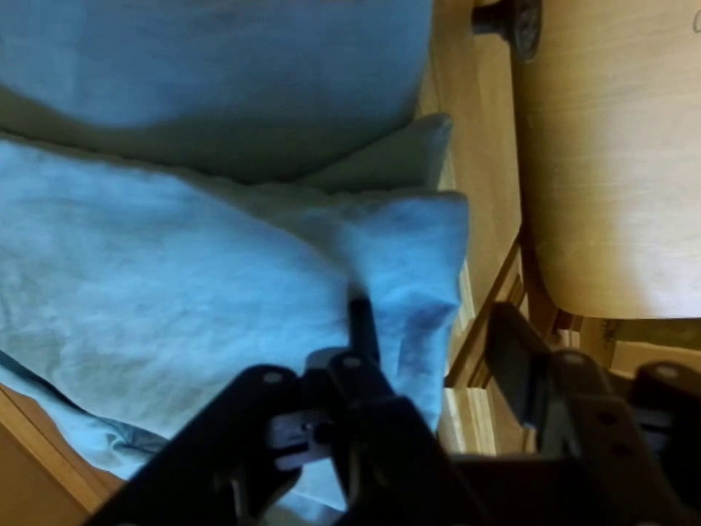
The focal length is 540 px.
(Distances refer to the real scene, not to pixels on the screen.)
**distance from the spot at (139, 274) to the spot at (262, 183)?**
Roughly 0.058 metres.

**Find the depth of the spot at (262, 183).**
Roughly 0.143 metres.

**What is the distance between the camera and the spot at (263, 98)?**
Roughly 0.131 metres.

**Which of the spot at (687, 337) and the spot at (289, 153) is at the front, depth-wise?**
The spot at (289, 153).

**Length of the straight line joining the spot at (687, 337) and the spot at (66, 248)?**
Roughly 1.136 metres.

**Need to know how much deeper the spot at (678, 170) is than the spot at (139, 274).**
Roughly 0.278 metres.

**The spot at (66, 248) closer than 0.097 metres to the lens? Answer yes or no.**
No.

